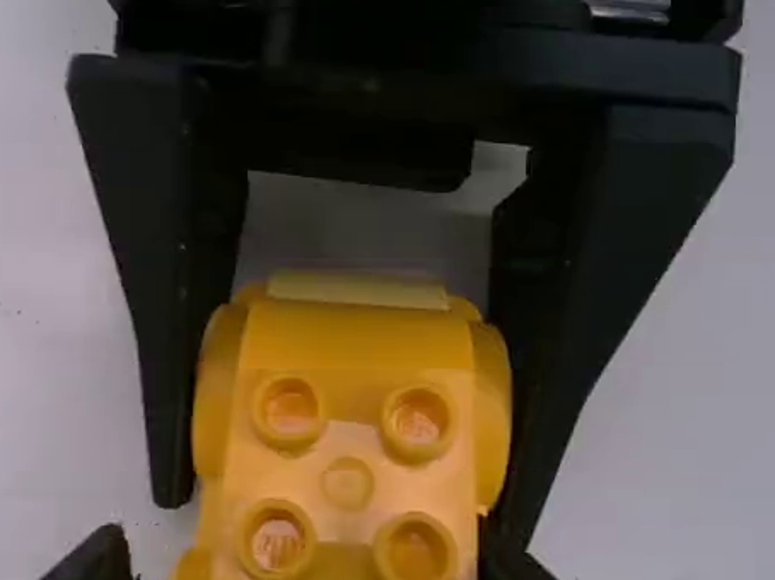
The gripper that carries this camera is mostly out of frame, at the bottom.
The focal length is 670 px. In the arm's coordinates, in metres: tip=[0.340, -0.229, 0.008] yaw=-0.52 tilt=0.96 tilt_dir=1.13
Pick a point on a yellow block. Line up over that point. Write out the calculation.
Yellow block: pixel (352, 425)
Spot straight below the gripper: (292, 555)
Offset right in the image ~ 0.009 m
Offset up in the image ~ 0.015 m
Image right, in the arm's axes = (cos(yaw), sin(yaw)) = (cos(-0.52), sin(-0.52)) = (0.868, -0.497)
Image up, in the arm's axes = (-sin(yaw), cos(yaw)) = (0.497, 0.868)
Move = offset right * image right + offset up * image up = 0.009 * (0.868, -0.497) + 0.015 * (0.497, 0.868) = (0.015, 0.009) m
Target = tip + move = (0.340, -0.229) + (0.015, 0.009) = (0.355, -0.220) m
Distance to move = sqrt(0.015**2 + 0.009**2) = 0.017 m
Lined up to begin with (within 0.02 m)? 0.017 < 0.02, so yes
